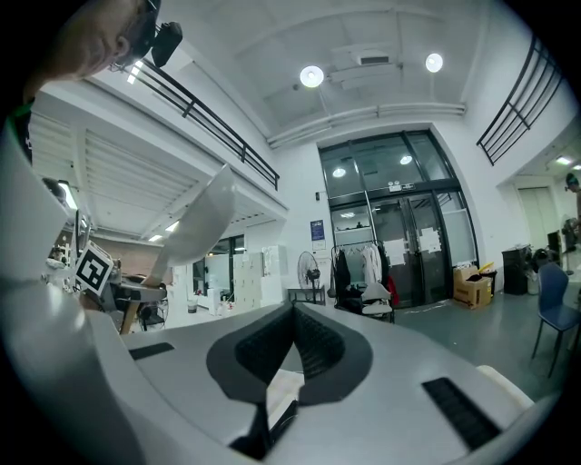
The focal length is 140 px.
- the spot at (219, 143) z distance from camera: 157 cm
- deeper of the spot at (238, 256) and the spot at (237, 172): The spot at (238, 256)
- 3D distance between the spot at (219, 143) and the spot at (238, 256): 259 cm
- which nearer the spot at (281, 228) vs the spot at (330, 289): The spot at (330, 289)
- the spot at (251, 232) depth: 385 cm
